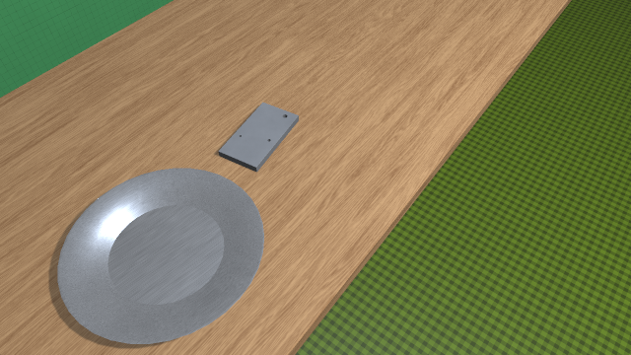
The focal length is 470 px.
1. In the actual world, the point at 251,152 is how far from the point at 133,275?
9.9 inches
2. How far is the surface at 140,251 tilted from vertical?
90°
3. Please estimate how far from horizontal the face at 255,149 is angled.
0°
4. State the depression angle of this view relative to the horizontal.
50°
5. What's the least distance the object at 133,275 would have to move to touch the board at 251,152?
1.8 inches
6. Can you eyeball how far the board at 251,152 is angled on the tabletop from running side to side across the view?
62°
